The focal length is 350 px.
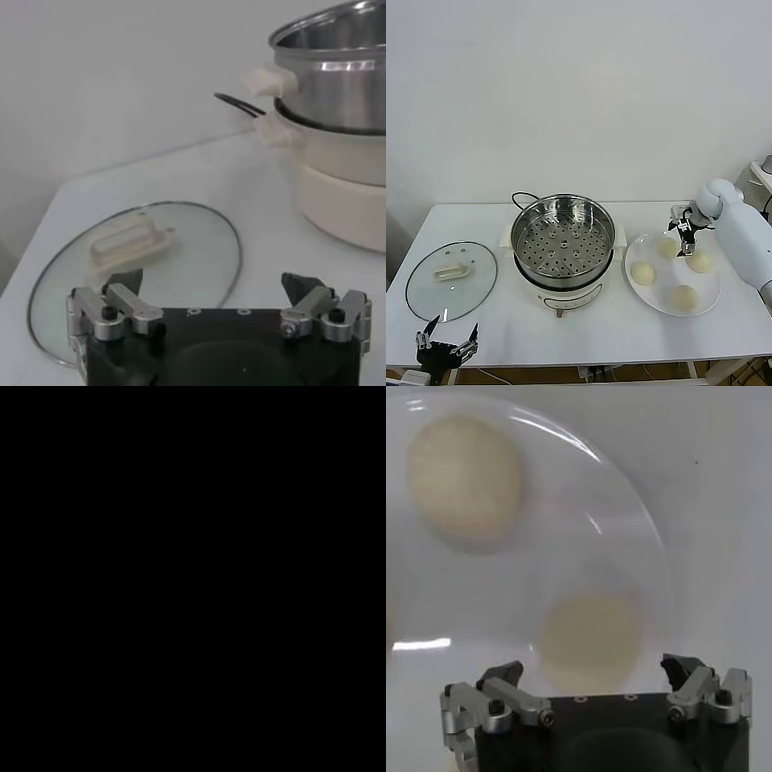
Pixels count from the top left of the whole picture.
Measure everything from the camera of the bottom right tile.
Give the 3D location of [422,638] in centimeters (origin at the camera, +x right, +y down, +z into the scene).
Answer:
(-11.4, 4.4, 25.1)

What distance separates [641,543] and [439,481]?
6.49 inches

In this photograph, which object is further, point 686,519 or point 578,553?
point 686,519

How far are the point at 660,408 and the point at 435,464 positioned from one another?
0.20 meters

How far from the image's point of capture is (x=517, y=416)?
259 mm

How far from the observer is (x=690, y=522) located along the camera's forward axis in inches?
12.74

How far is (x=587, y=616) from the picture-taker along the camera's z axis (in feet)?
0.94

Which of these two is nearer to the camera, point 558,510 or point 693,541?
point 558,510

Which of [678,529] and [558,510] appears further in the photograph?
[678,529]

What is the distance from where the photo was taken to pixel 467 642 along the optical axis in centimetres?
26.0

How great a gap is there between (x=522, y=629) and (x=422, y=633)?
0.07 m

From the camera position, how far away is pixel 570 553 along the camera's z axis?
282 mm

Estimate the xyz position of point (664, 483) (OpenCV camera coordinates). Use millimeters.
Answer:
(78, -87, 316)

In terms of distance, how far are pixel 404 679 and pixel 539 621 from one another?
0.351 ft

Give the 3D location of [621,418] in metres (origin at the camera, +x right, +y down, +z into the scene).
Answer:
(0.037, -0.140, 0.304)

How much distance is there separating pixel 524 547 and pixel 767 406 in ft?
0.95

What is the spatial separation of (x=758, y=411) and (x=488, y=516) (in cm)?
28.8

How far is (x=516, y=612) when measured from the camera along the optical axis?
0.27 meters

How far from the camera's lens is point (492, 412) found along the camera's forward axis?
0.25 meters

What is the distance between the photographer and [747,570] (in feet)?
1.12

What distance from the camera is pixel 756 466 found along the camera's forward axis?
1.135 ft
